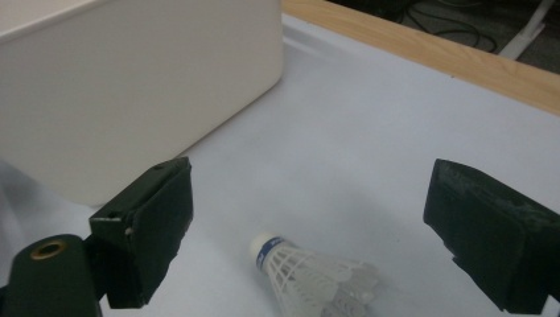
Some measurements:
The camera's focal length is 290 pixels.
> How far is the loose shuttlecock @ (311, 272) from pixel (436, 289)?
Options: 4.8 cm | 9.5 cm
9.5 cm
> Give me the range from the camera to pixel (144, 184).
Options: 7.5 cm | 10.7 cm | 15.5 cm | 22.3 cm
7.5 cm
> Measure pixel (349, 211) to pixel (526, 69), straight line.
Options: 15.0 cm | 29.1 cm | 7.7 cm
29.1 cm
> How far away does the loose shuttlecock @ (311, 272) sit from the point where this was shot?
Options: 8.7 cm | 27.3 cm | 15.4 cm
15.4 cm
